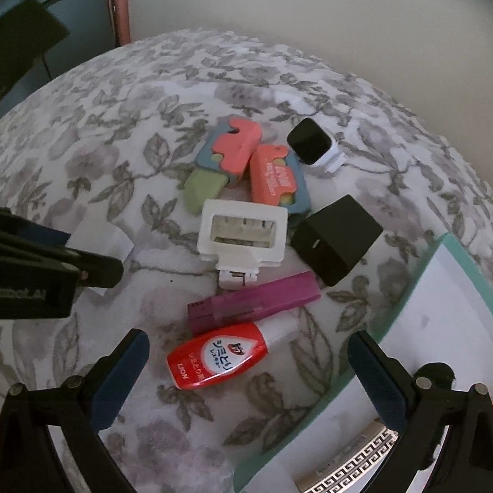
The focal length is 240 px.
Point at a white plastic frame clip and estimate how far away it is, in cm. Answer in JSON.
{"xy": [244, 235], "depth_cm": 13.9}
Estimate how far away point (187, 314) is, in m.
0.14
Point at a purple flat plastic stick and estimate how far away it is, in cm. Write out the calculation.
Position in the image: (253, 302)
Edge pixels: (187, 321), (319, 286)
Span in the image = sqrt((319 - 187)**2 + (321 - 286)**2) = 137 px
Physical span ~ 8.2 cm
Distance from the camera = focal length * physical span / span in the image = 240 * 8.2 / 137 = 14.4 cm
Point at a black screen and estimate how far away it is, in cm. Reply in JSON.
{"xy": [314, 145], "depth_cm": 17.0}
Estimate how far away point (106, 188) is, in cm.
18.0
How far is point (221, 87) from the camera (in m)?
0.24
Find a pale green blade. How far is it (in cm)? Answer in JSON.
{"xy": [205, 188], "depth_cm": 16.6}
